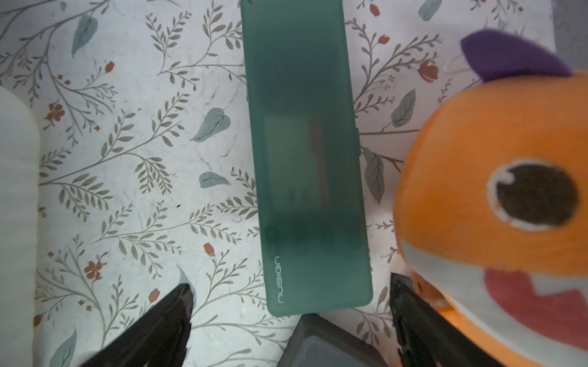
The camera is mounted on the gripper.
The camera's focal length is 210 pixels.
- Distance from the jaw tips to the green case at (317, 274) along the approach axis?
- about 1.2 inches
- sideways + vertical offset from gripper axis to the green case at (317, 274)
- right by 0.6 inches, then down by 0.9 inches
